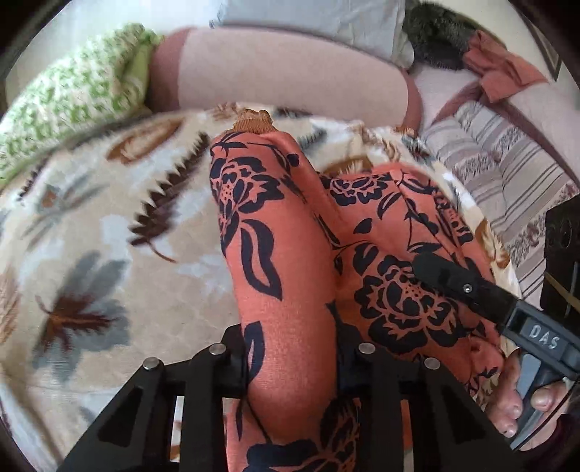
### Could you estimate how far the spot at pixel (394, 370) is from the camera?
about 6.4 cm

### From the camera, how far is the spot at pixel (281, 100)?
about 44.4 cm

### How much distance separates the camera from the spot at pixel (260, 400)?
about 6.4 cm

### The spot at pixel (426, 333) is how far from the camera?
about 10.2 cm

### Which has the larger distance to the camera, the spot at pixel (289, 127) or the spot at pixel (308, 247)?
the spot at pixel (289, 127)

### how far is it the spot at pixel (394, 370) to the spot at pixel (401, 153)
about 50.8 cm

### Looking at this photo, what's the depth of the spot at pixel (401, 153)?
about 43.5 cm

